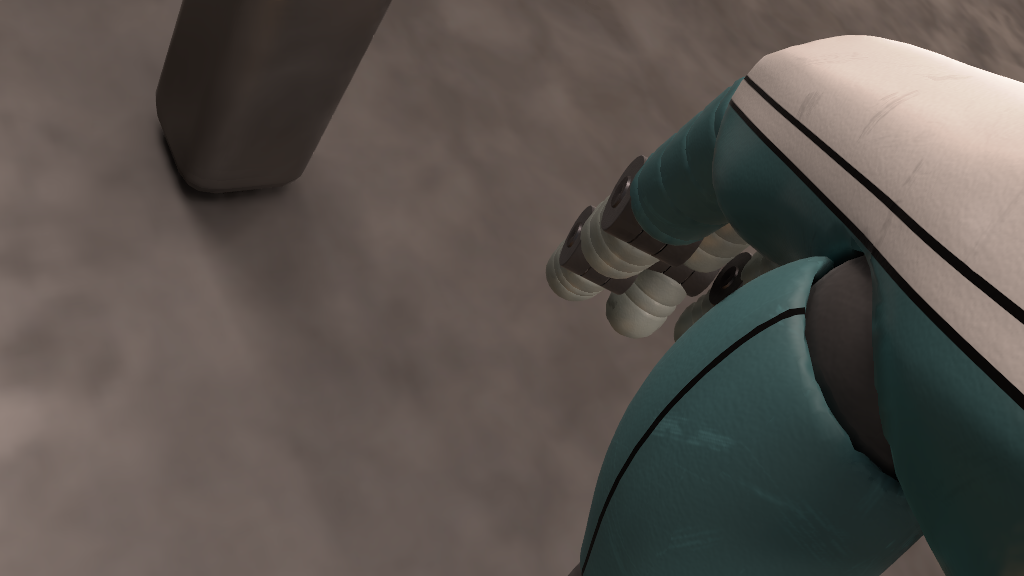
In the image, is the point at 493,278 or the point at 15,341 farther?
the point at 493,278

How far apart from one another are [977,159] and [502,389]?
304 mm

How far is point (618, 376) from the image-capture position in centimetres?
40.8

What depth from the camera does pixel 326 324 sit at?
0.354 meters

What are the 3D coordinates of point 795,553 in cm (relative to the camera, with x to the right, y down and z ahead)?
(2.6, 2.5, 9.0)

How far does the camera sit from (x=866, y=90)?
103 mm

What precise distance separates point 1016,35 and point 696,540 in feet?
2.855

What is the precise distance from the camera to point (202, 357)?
1.065 ft

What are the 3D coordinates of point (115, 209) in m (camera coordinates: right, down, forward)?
(-0.138, -0.027, 0.337)

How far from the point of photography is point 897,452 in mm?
78

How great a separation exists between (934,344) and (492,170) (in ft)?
1.219

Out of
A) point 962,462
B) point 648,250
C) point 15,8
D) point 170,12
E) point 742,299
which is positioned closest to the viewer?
point 962,462

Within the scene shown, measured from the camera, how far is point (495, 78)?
0.470 metres

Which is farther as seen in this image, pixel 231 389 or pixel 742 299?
pixel 231 389

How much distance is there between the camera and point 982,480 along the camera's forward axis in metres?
0.066

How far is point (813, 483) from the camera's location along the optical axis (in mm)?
86

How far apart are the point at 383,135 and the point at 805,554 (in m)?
0.349

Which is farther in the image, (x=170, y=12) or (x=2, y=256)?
(x=170, y=12)

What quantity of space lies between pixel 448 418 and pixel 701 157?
0.226 m

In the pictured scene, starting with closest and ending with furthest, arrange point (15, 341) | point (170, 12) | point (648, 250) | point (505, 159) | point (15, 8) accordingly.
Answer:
1. point (648, 250)
2. point (15, 341)
3. point (15, 8)
4. point (170, 12)
5. point (505, 159)

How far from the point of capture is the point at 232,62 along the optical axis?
29.9 centimetres

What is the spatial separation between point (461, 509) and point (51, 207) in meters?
0.174

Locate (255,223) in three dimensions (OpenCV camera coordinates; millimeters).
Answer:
(-96, -24, 362)
